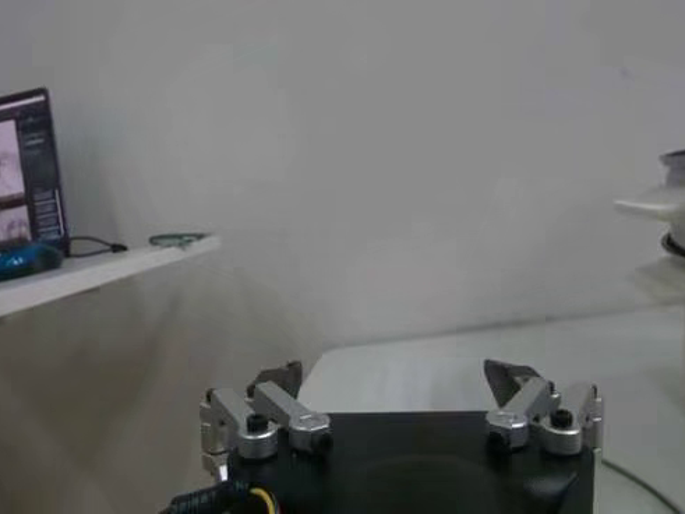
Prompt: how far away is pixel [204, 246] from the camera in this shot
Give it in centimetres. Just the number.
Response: 59.3

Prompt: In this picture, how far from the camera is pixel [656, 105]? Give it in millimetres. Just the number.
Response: 582

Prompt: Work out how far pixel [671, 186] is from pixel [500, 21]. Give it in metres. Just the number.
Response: 0.393

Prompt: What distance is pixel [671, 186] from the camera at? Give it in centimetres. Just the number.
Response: 32.5

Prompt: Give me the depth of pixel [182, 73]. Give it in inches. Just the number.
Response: 28.8

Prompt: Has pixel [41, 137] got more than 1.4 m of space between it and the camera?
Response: no

